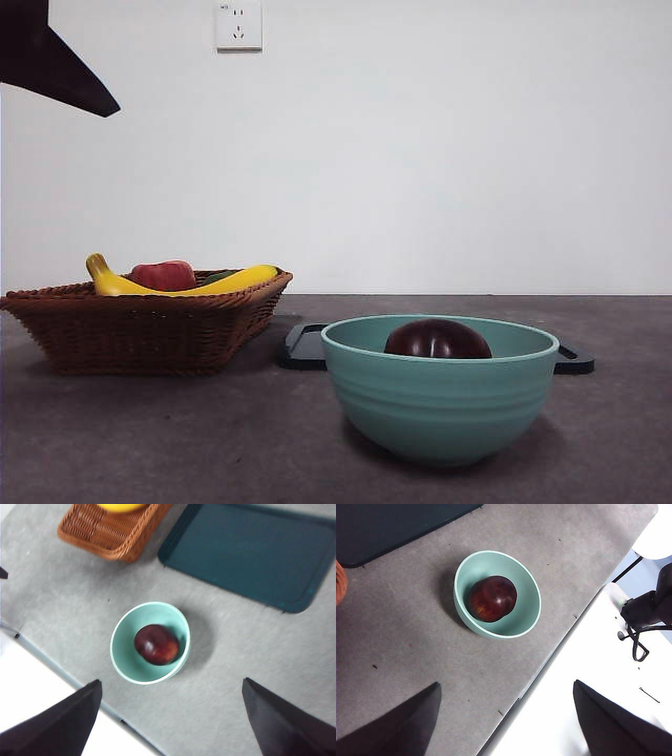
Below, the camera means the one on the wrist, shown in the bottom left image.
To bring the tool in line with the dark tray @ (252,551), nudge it right.
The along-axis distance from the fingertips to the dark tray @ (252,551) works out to 29.3 cm.
